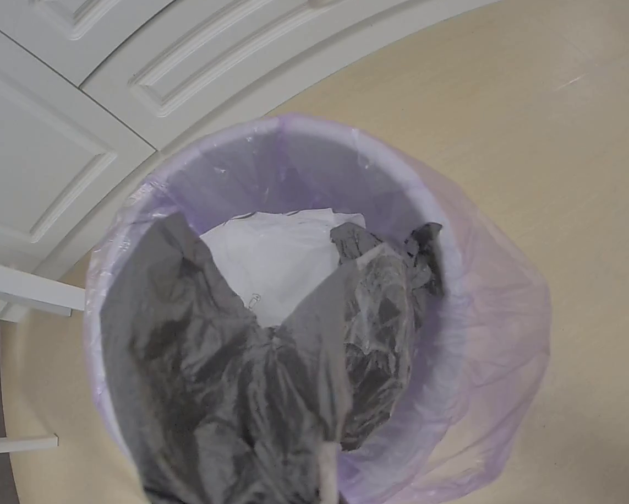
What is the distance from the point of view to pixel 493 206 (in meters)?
0.348

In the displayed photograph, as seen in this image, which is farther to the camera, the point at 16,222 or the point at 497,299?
the point at 16,222

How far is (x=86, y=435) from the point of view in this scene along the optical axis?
0.407 metres

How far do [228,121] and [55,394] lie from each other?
0.763 m

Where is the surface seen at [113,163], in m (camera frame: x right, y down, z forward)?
(-0.352, -0.168, 0.423)

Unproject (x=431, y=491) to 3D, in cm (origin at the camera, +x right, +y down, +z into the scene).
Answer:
(14.5, 26.2, 25.3)

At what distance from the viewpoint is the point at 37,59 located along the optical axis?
0.731 ft

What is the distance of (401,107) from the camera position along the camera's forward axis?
43.3 cm

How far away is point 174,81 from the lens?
37.2 centimetres

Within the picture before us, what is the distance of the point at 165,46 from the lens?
1.052 feet

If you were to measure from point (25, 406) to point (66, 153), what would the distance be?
789mm

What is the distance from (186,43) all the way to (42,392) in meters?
0.881

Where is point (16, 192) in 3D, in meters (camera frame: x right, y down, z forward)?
(-0.522, -0.124, 0.337)

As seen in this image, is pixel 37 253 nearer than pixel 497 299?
No

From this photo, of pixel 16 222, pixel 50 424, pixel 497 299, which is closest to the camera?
pixel 497 299

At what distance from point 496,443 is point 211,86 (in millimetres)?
622

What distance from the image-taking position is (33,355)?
0.547m

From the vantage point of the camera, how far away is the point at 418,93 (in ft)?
1.421

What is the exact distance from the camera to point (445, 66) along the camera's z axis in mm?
435

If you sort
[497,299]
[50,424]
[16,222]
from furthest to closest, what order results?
[50,424], [16,222], [497,299]

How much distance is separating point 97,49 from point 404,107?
453mm

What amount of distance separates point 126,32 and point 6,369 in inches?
44.98
